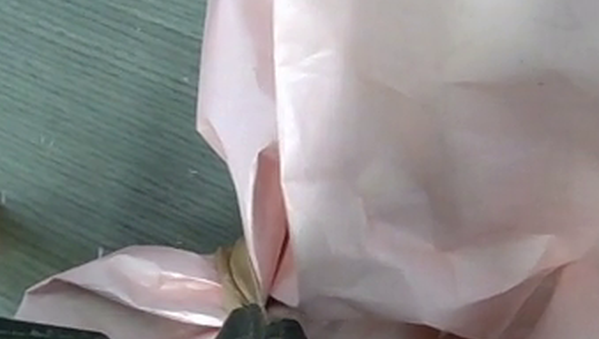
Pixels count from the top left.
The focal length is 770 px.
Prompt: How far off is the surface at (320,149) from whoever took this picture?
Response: Along the camera's viewing axis, the surface at (320,149) is 4.7 in out.

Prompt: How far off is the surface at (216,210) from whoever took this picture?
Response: Along the camera's viewing axis, the surface at (216,210) is 7.7 in out.

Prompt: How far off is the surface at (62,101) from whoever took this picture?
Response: Along the camera's viewing axis, the surface at (62,101) is 8.2 in out.

